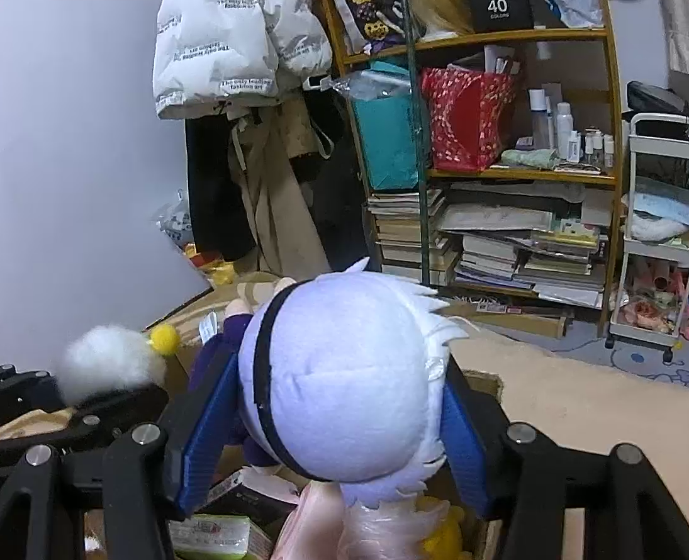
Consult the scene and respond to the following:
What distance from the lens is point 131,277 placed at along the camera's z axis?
116.0cm

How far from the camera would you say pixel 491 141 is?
837 mm

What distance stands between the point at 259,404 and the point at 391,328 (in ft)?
0.137

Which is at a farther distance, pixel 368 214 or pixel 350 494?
pixel 368 214

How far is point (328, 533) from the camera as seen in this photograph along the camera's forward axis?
0.585 feet

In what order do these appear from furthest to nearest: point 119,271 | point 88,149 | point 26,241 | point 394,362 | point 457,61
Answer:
1. point 119,271
2. point 88,149
3. point 26,241
4. point 457,61
5. point 394,362

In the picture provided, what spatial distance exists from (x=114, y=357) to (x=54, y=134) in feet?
3.752

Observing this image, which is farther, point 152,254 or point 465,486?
point 152,254

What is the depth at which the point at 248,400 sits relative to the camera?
105 mm

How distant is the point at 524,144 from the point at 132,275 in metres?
1.259

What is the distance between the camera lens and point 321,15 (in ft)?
2.758

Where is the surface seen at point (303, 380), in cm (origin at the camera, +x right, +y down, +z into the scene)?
(-1.0, 2.6, 9.7)

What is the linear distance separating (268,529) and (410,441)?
0.165m

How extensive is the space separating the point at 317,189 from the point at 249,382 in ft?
3.635

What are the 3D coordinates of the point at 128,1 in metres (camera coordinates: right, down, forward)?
(-0.719, -0.921, 0.897)

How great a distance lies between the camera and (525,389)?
1.038ft

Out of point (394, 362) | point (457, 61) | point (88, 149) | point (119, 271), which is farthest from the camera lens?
point (119, 271)

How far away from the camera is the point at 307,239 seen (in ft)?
3.769

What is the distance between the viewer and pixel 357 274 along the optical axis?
0.125 meters

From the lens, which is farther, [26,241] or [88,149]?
[88,149]

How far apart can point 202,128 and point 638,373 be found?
4.309 ft

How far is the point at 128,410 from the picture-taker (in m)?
0.147

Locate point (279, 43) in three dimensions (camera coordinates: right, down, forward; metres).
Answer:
(-0.154, -0.562, 0.796)
